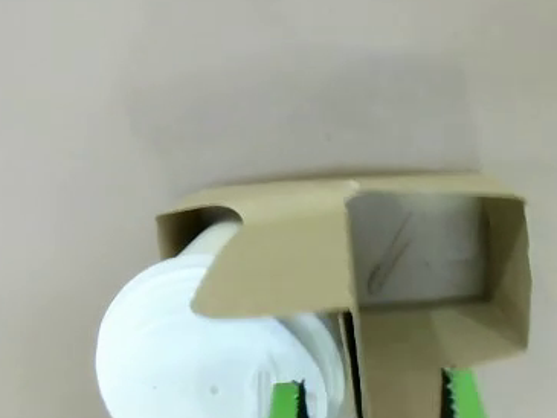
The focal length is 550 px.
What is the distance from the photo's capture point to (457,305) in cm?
34.4

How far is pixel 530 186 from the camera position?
32.8 centimetres

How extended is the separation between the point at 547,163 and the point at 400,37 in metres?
0.123

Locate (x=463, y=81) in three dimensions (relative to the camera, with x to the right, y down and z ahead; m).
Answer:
(0.111, -0.080, 0.321)

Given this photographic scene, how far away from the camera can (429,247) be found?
34.1 centimetres

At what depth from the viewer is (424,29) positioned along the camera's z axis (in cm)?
31.8

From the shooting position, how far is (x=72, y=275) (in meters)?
0.365

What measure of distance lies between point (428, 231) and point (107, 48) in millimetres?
236

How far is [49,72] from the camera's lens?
0.343 m

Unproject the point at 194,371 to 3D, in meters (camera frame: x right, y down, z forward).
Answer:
(-0.030, 0.055, 0.183)

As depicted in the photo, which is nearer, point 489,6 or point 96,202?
point 489,6

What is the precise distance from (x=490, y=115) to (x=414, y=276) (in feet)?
0.375

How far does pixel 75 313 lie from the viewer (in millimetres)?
370

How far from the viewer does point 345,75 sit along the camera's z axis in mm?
328

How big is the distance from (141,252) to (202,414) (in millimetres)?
189

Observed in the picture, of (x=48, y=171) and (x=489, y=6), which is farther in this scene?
(x=48, y=171)

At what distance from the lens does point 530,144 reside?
1.061 ft

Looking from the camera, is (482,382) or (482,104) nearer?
(482,104)

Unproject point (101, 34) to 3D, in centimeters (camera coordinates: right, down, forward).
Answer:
(-11.5, -11.4, 33.6)

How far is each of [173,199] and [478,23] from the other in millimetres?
220

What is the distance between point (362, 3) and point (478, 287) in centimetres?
19.5
